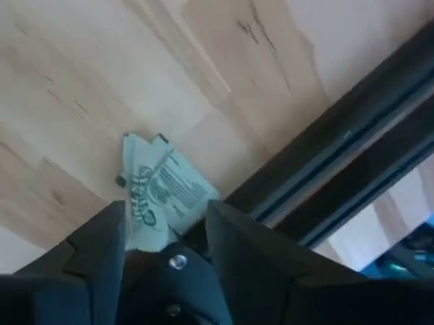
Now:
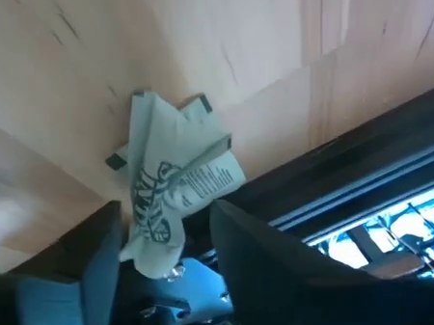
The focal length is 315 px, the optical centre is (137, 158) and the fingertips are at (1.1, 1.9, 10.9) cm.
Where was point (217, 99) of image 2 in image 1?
[170, 135]
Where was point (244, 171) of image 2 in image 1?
[211, 183]
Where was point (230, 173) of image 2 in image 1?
[200, 185]
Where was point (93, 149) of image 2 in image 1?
[104, 173]
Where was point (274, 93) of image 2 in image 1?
[204, 126]
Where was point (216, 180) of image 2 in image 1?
[192, 192]
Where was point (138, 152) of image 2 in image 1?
[129, 168]
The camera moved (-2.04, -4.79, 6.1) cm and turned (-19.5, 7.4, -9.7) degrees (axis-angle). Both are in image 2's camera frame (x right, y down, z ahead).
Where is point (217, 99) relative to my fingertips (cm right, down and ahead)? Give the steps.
In image 1: (170, 135)
Lens distortion: small
With the camera's turn undone = (170, 135) rotated by (19.5, -7.4, 9.7) degrees = (143, 24)
Shift in y = 24 - 99 = -75 px
Pixels from centre = 24 - 158 = -134 px
Depth = (focal length * move down - pixels from centre * move ahead) / shift = (315 * (-4.79) - (-134) * 6.1) / (-75) = (-1508.85 - (-817.4)) / (-75) = -691.45 / (-75) = 9.2 cm
Right of the camera = (x - centre x) * depth / focal length = (217 - 137) * 9.2 / 315 = 2.3 cm
Down from the camera = (y - centre y) * depth / focal length = (99 - 158) * 9.2 / 315 = -1.7 cm
Offset = (right, down, depth) - fingertips = (2.3, -1.7, 9.2) - (1.1, 1.9, 10.9) = (1.2, -3.6, -1.7) cm
Would closing now pinch that exact spot? no
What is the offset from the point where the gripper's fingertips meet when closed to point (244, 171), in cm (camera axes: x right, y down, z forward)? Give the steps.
In image 1: (211, 183)
Lens distortion: small
With the camera's turn undone = (211, 183) rotated by (19.5, -7.4, 9.7) degrees = (174, 84)
Shift in y = 84 - 171 = -87 px
Pixels from centre = 84 - 158 = -74 px
Depth = (focal length * move down - pixels from centre * move ahead) / shift = (315 * (-4.79) - (-74) * 6.1) / (-87) = (-1508.85 - (-451.4)) / (-87) = -1057.45 / (-87) = 12.2 cm
Right of the camera = (x - centre x) * depth / focal length = (244 - 137) * 12.2 / 315 = 4.1 cm
Down from the camera = (y - centre y) * depth / focal length = (171 - 158) * 12.2 / 315 = 0.5 cm
Offset = (right, down, depth) - fingertips = (4.1, 0.5, 12.2) - (1.1, 1.9, 10.9) = (3.0, -1.4, 1.3) cm
Would closing now pinch that exact spot? no
